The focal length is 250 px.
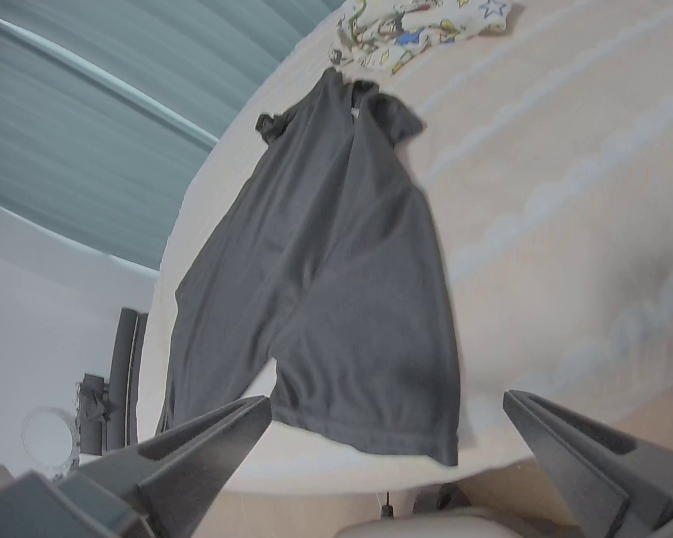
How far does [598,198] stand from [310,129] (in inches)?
12.85

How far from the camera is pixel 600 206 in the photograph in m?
0.08

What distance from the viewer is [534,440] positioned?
0.06 meters

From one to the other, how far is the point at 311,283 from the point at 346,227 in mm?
54

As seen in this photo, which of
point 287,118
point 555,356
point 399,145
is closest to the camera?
point 555,356

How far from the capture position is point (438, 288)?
0.438 ft

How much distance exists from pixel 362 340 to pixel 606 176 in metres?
0.17

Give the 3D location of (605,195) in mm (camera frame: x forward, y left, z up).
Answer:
(82, -132, 39)

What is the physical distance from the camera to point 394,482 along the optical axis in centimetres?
13.1

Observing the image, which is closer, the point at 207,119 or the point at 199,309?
the point at 199,309

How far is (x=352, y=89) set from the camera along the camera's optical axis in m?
0.27

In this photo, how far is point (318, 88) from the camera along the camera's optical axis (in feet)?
1.17

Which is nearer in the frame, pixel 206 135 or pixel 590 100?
pixel 590 100

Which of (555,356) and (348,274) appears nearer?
(555,356)

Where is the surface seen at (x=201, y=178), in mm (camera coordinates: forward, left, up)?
(1136, 656, 423)

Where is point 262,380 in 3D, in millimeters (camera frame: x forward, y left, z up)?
(228, 72, -104)

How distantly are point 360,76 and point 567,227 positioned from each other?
0.35 m

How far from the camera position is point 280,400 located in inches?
7.69

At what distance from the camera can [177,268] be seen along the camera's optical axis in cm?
75.4

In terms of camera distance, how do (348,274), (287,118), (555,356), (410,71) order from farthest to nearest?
(287,118)
(410,71)
(348,274)
(555,356)

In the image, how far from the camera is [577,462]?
3.4 cm

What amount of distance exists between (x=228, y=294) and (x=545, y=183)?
36.8 cm

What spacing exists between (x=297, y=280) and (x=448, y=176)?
0.15m
